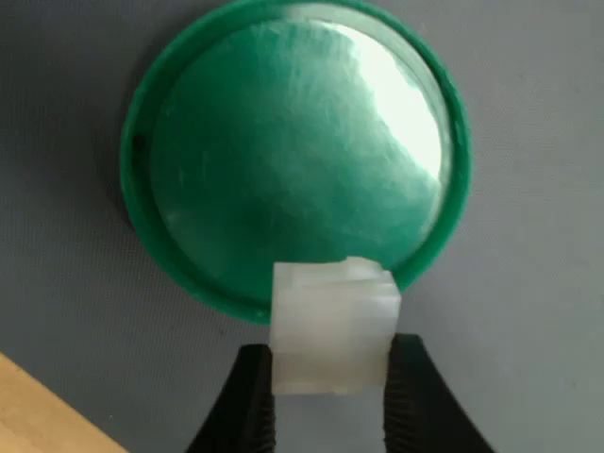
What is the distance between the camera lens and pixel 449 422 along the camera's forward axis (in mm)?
87

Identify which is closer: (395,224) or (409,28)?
(409,28)

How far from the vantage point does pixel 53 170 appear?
0.474 feet

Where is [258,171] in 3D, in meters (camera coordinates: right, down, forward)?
(-0.011, -0.014, 0.145)

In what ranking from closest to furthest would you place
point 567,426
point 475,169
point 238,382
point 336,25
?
1. point 238,382
2. point 336,25
3. point 475,169
4. point 567,426

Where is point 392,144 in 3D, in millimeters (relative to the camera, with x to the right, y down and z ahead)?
(23, -21, 145)

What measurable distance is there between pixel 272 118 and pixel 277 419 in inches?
3.96

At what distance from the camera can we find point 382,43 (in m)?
0.14

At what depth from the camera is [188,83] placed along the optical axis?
0.14 metres

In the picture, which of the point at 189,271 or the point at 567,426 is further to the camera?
the point at 567,426

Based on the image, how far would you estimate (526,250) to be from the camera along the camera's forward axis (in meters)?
0.17

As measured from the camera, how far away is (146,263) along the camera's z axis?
15.8cm

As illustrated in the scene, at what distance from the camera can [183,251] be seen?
0.15m

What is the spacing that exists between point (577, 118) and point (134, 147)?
4.43 inches

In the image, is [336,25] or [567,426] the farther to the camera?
[567,426]

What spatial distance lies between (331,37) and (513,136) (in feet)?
0.18

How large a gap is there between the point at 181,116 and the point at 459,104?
67 millimetres

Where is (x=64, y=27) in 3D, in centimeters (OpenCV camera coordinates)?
(-5.4, -4.5, 13.1)

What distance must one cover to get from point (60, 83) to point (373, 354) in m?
0.10

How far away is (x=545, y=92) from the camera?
14.6 centimetres

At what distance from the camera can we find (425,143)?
0.478 ft

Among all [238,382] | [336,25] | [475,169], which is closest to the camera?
[238,382]

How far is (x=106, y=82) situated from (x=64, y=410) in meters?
0.10
